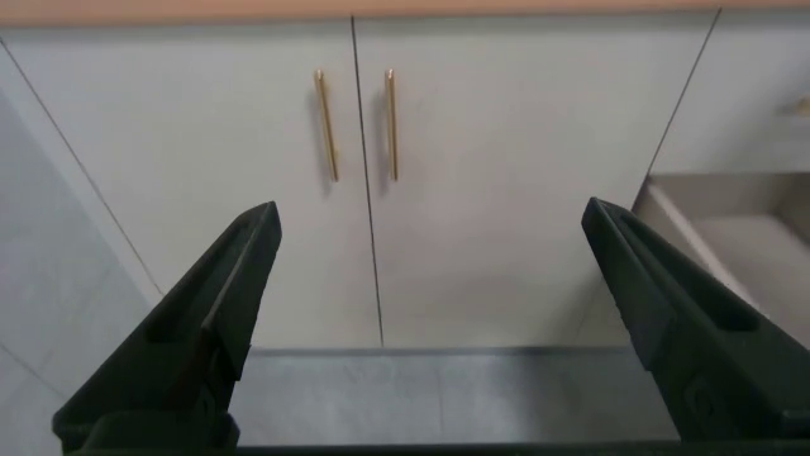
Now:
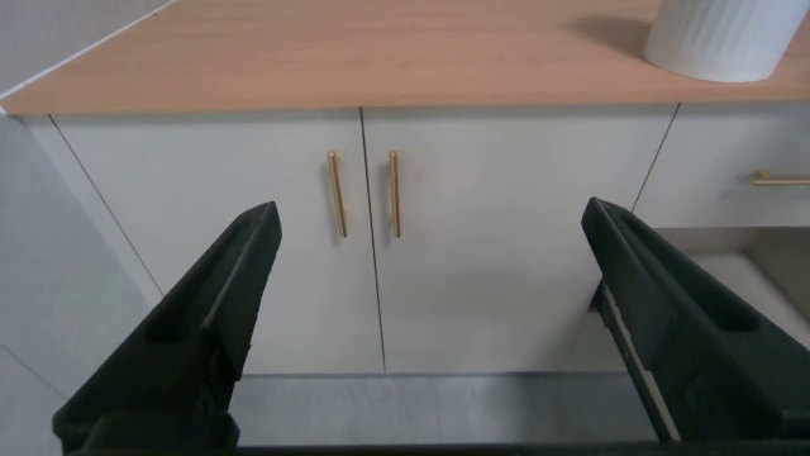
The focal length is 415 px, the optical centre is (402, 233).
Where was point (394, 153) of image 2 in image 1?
[390, 75]
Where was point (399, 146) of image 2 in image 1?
[395, 66]
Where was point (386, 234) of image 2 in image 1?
[382, 179]
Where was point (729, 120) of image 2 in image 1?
[775, 34]
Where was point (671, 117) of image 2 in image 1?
[709, 28]
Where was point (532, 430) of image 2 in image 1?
[541, 410]
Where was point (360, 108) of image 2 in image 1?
[351, 16]
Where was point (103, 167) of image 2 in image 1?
[60, 94]
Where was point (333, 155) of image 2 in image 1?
[321, 77]
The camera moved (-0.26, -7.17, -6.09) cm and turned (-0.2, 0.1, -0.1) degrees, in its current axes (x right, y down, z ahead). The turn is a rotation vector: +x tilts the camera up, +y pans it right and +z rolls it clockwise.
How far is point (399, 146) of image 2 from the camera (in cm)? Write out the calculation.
In image 1: (395, 66)
Lens distortion: small
With the camera's turn undone = (395, 66) rotated by (0.2, -0.1, 0.1) degrees = (395, 64)
Parallax in y = 64 - 146 = -82 px
Pixels from centre = 64 - 233 = -169 px
Depth = (focal length * move down - pixels from centre * move ahead) / parallax = (415 * (-7.17) - (-169) * (-6.09)) / (-82) = (-2975.55 - 1029.21) / (-82) = -4004.76 / (-82) = 48.8 cm
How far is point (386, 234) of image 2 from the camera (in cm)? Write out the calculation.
In image 1: (382, 179)
Lens distortion: small
With the camera's turn undone = (382, 179) rotated by (0.2, -0.1, 0.1) degrees = (381, 177)
Parallax in y = 177 - 234 = -57 px
Pixels from centre = 177 - 233 = -56 px
Depth = (focal length * move down - pixels from centre * move ahead) / parallax = (415 * (-7.17) - (-56) * (-6.09)) / (-57) = (-2975.55 - 341.04) / (-57) = -3316.59 / (-57) = 58.2 cm
